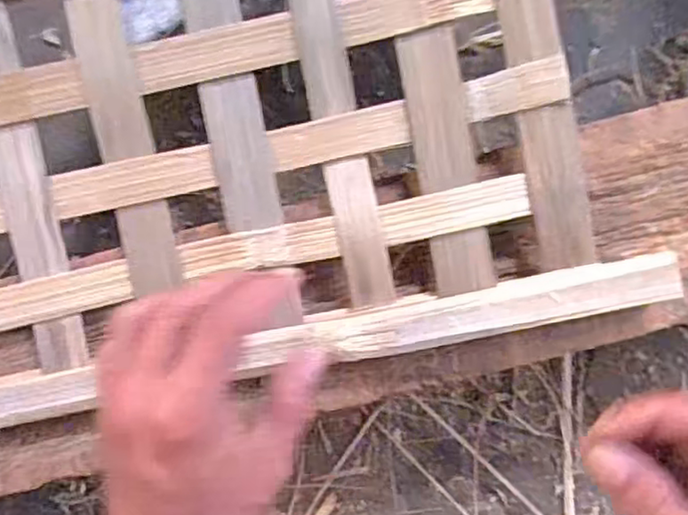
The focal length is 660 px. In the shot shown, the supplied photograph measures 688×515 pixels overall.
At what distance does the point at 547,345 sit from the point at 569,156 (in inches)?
3.73

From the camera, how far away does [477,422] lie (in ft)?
1.271

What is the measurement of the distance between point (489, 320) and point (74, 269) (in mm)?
211

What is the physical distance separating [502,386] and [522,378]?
0.040 feet

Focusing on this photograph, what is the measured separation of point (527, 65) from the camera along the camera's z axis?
1.086ft

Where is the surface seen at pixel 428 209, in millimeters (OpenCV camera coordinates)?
(41, -23, 333)

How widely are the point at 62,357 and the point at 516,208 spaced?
0.791 feet

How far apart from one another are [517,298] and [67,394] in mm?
232

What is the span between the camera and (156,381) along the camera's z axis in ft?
0.796

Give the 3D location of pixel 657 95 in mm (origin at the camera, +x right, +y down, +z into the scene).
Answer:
(178, -92, 397)

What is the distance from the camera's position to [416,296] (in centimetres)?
33.5

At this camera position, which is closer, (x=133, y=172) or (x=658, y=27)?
(x=133, y=172)

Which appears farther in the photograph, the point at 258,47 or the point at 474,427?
the point at 474,427

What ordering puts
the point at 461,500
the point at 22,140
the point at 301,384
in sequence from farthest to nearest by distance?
the point at 461,500, the point at 22,140, the point at 301,384

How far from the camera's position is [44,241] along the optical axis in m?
0.328

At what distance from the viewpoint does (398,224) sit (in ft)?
1.088

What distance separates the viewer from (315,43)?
326 mm

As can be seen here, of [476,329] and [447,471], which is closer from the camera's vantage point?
[476,329]

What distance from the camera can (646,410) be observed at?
272 mm

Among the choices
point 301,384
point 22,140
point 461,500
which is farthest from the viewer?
point 461,500

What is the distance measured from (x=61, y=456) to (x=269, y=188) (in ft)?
0.578

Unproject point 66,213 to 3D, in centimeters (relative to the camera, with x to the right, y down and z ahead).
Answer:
(-14.1, -2.2, 32.5)

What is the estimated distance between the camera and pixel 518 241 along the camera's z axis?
35.3 centimetres
